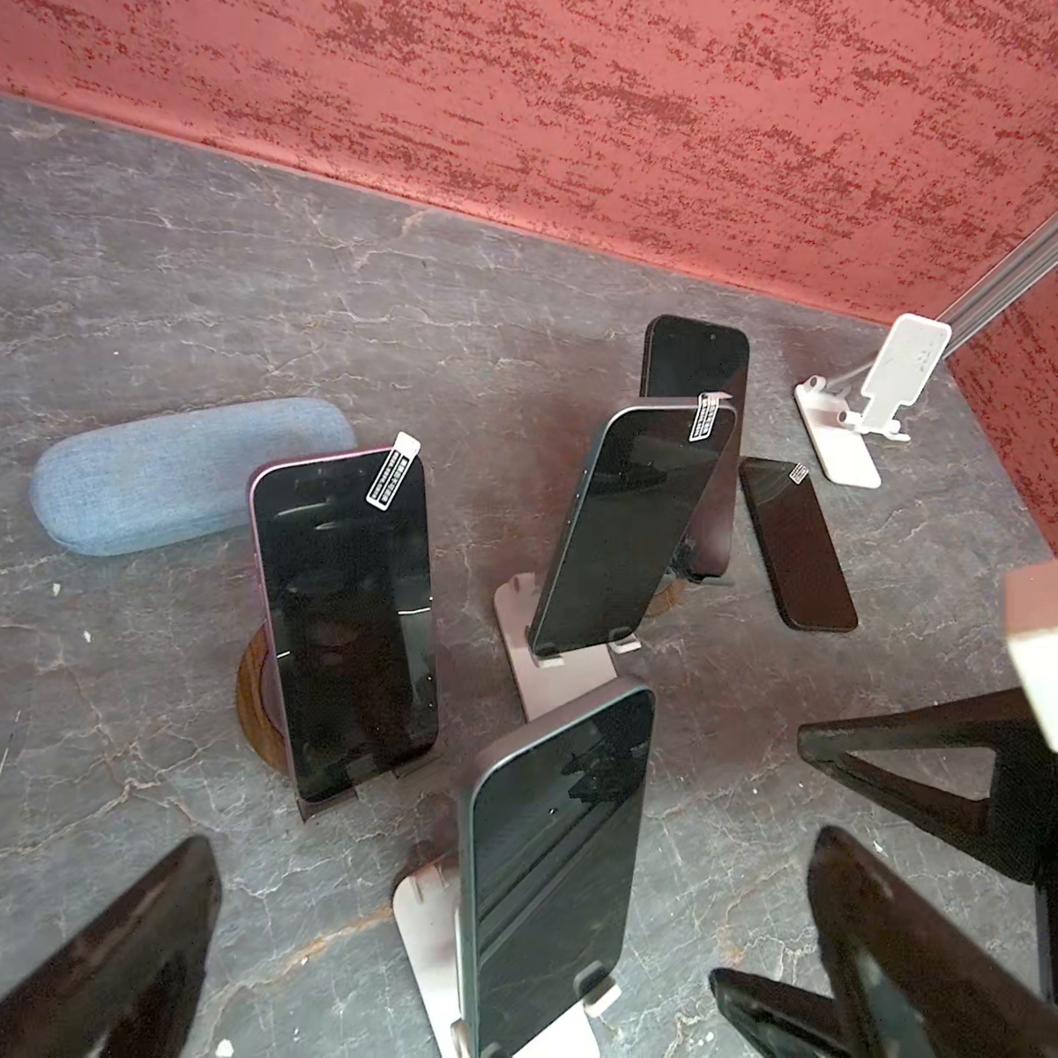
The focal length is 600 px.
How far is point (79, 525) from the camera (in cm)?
29.4
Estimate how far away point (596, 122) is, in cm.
53.2
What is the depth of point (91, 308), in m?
0.381
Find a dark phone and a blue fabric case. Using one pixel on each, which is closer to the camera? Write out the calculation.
Dark phone: pixel (340, 553), depth: about 24.1 cm
Blue fabric case: pixel (146, 482), depth: about 30.9 cm
Comparison: 24.1 < 30.9
Answer: dark phone
